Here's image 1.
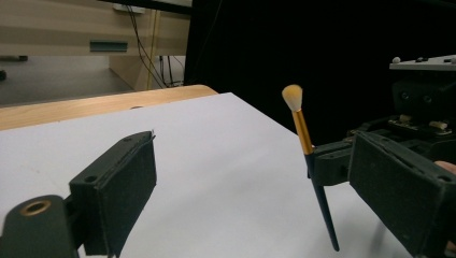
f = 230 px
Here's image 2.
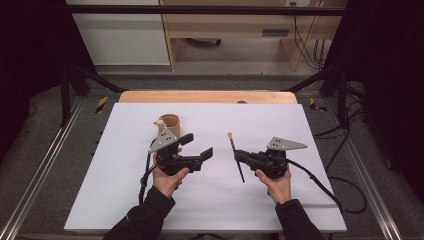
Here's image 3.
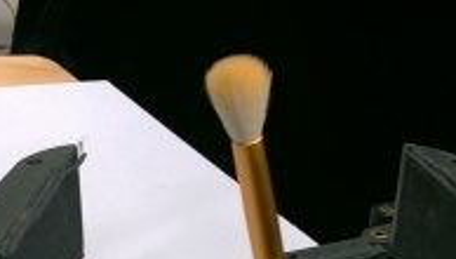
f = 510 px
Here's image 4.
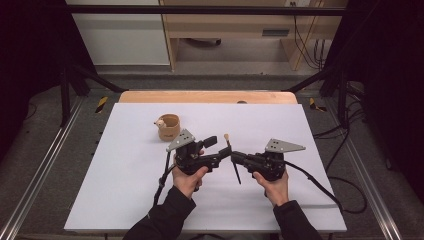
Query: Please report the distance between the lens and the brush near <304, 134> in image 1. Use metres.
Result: roughly 0.172 meters
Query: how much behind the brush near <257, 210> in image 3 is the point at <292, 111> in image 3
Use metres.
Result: roughly 1.126 meters
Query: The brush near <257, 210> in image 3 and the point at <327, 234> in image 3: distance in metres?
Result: roughly 1.136 meters
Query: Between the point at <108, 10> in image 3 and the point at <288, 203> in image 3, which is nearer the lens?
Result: the point at <288, 203> in image 3
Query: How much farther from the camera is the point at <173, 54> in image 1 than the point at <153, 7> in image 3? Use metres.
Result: 0.236 meters
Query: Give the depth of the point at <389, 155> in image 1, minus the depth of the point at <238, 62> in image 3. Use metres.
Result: -0.041 meters
